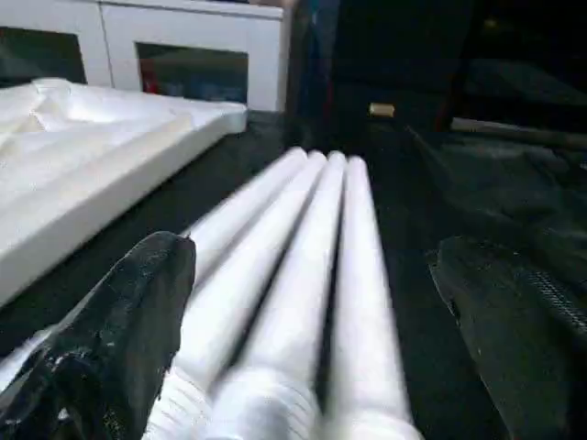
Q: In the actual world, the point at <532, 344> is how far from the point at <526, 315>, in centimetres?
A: 0.5 cm.
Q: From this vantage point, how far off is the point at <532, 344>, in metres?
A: 0.067 m.
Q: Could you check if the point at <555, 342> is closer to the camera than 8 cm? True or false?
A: True.
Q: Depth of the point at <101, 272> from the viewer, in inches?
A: 10.3 in.
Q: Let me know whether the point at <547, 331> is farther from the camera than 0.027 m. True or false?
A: True.
